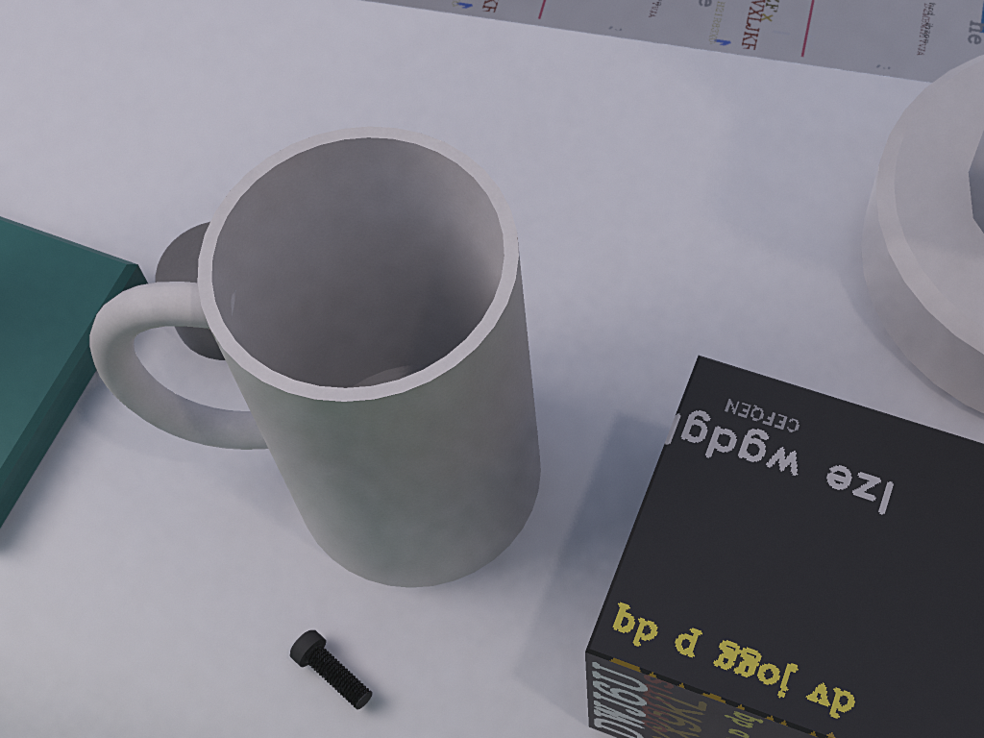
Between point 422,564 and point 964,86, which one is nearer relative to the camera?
point 422,564

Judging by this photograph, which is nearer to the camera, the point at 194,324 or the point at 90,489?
the point at 194,324

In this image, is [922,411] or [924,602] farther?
[922,411]

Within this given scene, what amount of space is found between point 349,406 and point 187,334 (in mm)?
136

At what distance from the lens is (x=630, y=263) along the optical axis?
1.408ft

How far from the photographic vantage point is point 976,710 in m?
0.30

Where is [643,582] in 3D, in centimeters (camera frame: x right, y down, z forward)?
(3.2, 4.6, 31.6)

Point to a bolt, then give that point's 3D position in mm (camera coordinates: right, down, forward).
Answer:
(329, 668), at (-41, 75, 371)

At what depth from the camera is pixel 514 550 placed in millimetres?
390

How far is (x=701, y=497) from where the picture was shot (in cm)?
32.5

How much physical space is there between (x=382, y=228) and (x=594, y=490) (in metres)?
0.10

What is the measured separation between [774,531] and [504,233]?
0.287 feet

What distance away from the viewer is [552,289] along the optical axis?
1.401 ft

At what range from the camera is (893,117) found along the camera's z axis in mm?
447

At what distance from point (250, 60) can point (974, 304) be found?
0.24m

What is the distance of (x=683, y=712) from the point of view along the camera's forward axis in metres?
0.32

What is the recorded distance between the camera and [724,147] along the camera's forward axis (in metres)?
0.45

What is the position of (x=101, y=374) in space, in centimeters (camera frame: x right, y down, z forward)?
(-9.3, 0.1, 35.0)
